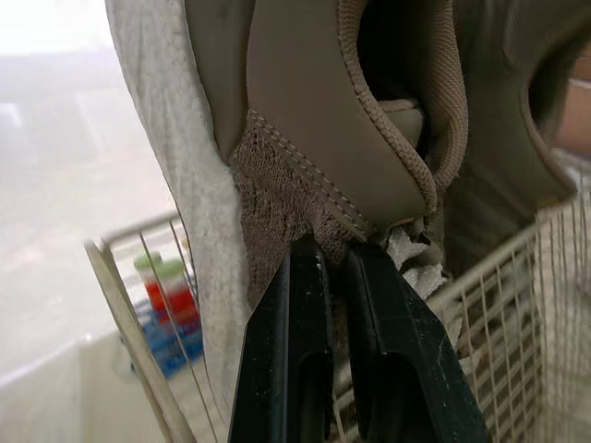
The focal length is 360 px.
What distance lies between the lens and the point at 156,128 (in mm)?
117

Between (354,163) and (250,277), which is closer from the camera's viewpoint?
(354,163)

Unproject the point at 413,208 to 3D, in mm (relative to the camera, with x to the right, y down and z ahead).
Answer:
(27, -2, 83)

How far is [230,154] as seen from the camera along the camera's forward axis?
11.0cm

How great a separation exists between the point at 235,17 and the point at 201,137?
37mm

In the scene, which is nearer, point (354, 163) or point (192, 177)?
point (354, 163)

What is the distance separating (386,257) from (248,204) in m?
0.047

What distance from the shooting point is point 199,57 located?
0.102 meters

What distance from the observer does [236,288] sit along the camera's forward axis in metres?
0.115

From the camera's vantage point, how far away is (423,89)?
93 millimetres

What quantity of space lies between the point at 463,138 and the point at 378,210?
1.13 inches

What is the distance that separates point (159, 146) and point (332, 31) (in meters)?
0.069

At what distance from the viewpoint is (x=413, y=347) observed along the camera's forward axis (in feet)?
0.199

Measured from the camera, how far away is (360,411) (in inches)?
2.63

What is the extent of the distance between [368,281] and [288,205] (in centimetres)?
3.4

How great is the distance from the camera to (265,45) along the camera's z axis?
0.088m

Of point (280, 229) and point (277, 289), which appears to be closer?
point (277, 289)

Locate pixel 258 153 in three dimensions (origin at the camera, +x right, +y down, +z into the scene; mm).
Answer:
(-11, -18, 101)

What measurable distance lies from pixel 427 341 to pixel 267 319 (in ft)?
0.093

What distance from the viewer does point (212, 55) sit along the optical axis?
10.2 cm

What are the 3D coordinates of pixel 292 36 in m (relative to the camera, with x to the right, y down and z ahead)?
(-0.001, -0.041, 0.082)
